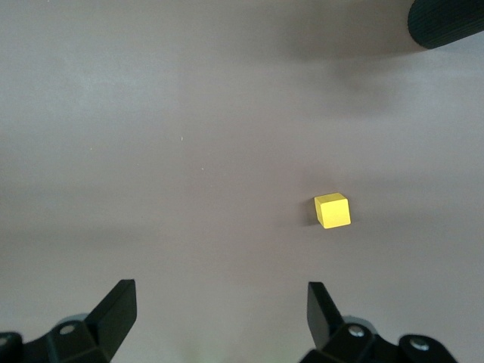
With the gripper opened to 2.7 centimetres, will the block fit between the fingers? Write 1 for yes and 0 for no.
0
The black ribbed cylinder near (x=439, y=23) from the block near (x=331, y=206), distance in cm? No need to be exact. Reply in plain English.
Looks like 32 centimetres.
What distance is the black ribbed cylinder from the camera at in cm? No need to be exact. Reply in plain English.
I'd estimate 42 centimetres.
